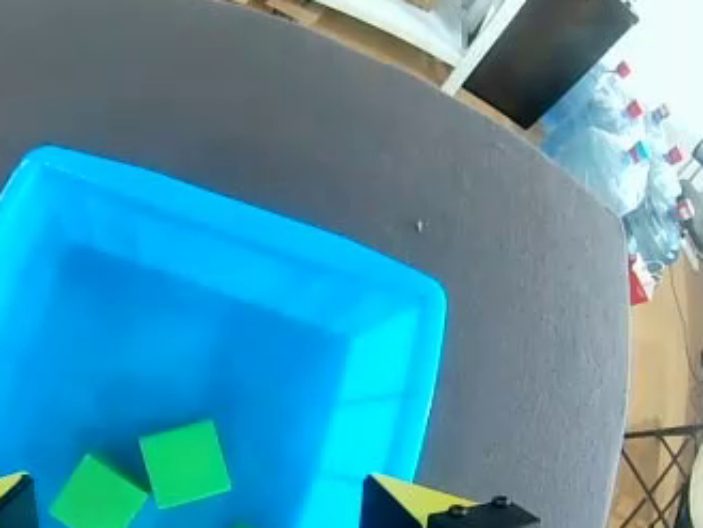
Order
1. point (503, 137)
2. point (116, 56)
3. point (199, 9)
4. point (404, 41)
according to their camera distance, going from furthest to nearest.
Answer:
point (404, 41) > point (503, 137) > point (199, 9) > point (116, 56)

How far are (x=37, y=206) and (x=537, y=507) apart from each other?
317 mm

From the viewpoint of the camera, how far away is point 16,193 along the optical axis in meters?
0.124

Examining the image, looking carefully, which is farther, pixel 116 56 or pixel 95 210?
pixel 116 56

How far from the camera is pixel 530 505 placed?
0.790 ft

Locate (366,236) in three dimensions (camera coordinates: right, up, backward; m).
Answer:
(0.009, 0.015, -0.253)

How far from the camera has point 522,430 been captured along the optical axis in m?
0.253

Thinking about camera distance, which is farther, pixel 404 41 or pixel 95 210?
pixel 404 41

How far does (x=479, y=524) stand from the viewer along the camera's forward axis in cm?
7.3

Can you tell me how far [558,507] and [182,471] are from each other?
247 millimetres

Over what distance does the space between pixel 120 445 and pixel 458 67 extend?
1476 mm

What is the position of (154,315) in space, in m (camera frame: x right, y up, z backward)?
(-0.088, -0.023, -0.189)

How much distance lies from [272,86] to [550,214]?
0.220 m

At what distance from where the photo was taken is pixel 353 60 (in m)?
0.306

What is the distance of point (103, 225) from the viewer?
0.164 m

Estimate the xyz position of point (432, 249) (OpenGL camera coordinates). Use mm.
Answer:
(49, 10, -268)

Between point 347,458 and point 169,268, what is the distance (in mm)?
114

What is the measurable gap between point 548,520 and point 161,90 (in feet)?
1.190

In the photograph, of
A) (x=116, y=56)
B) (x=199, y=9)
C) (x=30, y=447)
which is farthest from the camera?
(x=199, y=9)

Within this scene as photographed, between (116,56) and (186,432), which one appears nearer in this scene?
(186,432)

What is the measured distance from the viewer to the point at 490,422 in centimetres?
24.5

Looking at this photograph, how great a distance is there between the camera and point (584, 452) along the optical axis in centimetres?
27.2

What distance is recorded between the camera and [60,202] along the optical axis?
15.2 centimetres
